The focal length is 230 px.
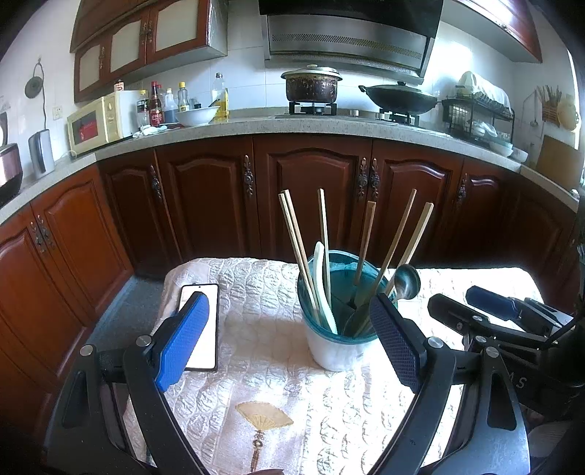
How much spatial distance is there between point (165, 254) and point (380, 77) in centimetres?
150.2

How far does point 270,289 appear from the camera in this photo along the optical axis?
378 millimetres

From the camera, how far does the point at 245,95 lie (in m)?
1.075

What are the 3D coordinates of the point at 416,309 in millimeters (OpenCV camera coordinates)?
(228, 126, 342)

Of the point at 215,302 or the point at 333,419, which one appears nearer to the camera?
the point at 333,419

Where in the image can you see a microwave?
[98,121]

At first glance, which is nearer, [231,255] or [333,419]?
[333,419]

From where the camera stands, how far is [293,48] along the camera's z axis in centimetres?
85.9

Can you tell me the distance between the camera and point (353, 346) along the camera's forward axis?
215mm

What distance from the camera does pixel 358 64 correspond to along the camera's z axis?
2.943 feet

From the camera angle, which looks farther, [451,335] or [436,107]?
[436,107]

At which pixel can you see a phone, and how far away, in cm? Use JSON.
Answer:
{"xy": [208, 346], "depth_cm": 30.6}

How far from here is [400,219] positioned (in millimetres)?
817

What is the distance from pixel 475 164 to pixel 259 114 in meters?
1.066

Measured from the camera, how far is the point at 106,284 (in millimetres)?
875

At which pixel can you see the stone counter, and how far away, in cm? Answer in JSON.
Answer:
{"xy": [255, 126], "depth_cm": 65.7}

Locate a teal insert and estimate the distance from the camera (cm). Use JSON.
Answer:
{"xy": [345, 271], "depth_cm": 30.0}

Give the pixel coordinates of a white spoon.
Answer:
[322,288]

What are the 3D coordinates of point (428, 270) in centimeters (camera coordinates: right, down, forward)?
(27.1, 6.2, 37.7)

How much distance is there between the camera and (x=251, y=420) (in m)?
0.216

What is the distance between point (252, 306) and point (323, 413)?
20.8cm

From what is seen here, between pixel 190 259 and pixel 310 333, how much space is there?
908 mm

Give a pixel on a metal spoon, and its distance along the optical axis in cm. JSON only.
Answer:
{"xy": [406, 281], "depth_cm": 21.6}
